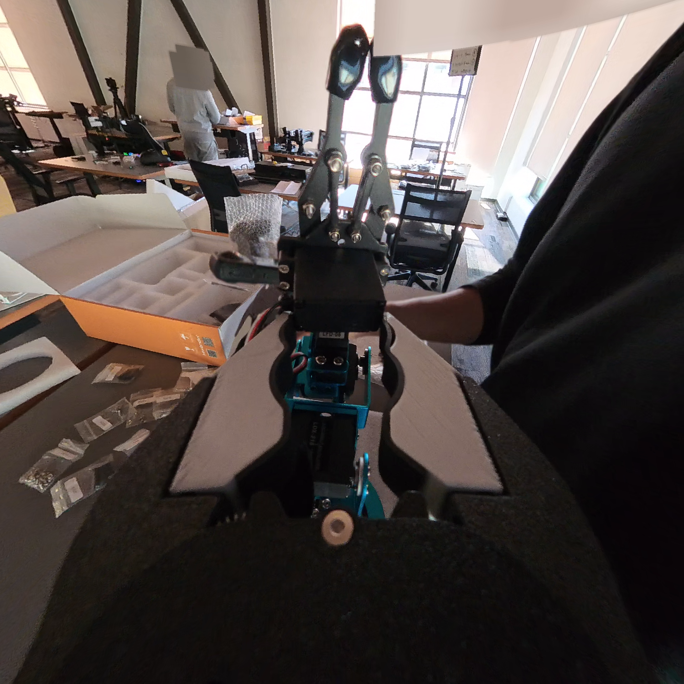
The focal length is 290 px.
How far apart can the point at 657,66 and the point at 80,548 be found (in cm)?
38.9

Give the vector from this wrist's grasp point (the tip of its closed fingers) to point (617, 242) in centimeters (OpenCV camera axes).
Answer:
(19.4, -5.6, 4.9)

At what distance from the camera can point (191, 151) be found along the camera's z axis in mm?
2618

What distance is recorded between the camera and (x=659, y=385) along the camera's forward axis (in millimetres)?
157

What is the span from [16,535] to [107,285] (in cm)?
39.2

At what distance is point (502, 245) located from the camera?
3.87 m

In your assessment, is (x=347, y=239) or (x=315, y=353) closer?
(x=347, y=239)

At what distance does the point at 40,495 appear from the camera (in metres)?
0.32

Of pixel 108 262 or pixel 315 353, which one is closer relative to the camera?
pixel 315 353

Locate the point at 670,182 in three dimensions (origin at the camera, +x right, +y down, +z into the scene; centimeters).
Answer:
(20.0, -9.7, 17.5)

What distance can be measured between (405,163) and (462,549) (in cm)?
448.4

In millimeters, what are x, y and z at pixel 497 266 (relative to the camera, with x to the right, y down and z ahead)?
(1811, -877, 3342)

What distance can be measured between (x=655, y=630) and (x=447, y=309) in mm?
328

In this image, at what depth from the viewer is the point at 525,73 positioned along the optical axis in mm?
4334

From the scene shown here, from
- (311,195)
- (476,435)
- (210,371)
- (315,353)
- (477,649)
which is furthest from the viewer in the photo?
(210,371)

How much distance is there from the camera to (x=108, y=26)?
4893 millimetres

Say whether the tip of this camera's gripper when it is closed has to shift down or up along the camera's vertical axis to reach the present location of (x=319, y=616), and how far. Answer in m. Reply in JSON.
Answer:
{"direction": "down", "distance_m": 0.054}

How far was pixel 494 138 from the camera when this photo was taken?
4902 millimetres

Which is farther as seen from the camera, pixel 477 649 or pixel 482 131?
pixel 482 131

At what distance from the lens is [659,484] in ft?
0.50

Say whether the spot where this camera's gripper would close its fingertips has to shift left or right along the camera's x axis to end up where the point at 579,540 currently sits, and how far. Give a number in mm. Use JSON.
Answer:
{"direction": "right", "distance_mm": 44}

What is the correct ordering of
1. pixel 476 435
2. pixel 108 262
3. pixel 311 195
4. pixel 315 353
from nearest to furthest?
pixel 476 435, pixel 311 195, pixel 315 353, pixel 108 262

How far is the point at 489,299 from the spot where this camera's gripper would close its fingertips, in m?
0.33

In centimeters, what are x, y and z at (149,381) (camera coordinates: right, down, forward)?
(-30.1, 6.2, 44.9)

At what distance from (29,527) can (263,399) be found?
1.336 ft

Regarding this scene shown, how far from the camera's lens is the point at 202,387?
0.288ft

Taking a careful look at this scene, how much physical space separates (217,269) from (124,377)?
0.929 ft
